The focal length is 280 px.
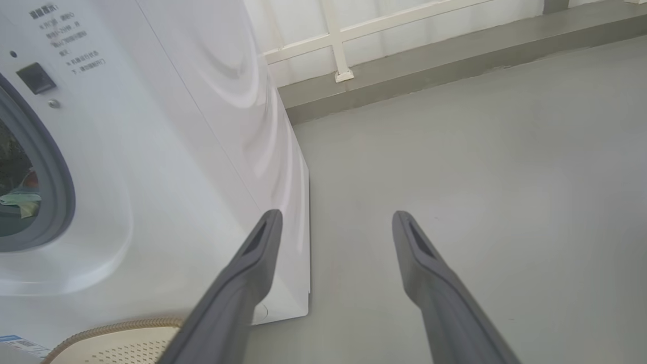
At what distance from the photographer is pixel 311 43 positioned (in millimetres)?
1096

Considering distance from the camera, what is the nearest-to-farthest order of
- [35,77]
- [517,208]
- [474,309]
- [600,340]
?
1. [474,309]
2. [35,77]
3. [600,340]
4. [517,208]

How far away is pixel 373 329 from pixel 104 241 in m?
0.419

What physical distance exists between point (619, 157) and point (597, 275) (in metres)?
0.323

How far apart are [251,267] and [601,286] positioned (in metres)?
0.565

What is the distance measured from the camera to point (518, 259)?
0.471m

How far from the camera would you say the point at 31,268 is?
0.397 m

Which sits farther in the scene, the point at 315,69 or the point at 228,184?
the point at 315,69

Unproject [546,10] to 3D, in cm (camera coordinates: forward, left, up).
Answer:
(111.5, -90.7, 69.9)

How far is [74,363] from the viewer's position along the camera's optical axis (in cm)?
44.5

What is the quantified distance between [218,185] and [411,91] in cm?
94.7

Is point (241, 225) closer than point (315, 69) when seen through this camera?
Yes

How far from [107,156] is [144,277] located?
0.195 metres

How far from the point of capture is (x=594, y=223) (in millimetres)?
476

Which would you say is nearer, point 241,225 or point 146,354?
point 241,225

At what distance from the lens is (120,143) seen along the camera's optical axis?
25.6 cm

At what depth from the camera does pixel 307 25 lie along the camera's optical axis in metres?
1.085

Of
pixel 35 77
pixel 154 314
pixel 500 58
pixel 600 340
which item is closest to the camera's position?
pixel 35 77

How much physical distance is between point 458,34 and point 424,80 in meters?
0.332

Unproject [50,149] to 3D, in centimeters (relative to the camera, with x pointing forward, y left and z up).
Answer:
(27.8, 27.2, 3.2)

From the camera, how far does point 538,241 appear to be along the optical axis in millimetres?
483

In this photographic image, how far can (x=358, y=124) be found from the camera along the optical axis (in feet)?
3.250

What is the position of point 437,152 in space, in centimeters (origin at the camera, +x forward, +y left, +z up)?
(75.5, -31.0, 8.0)
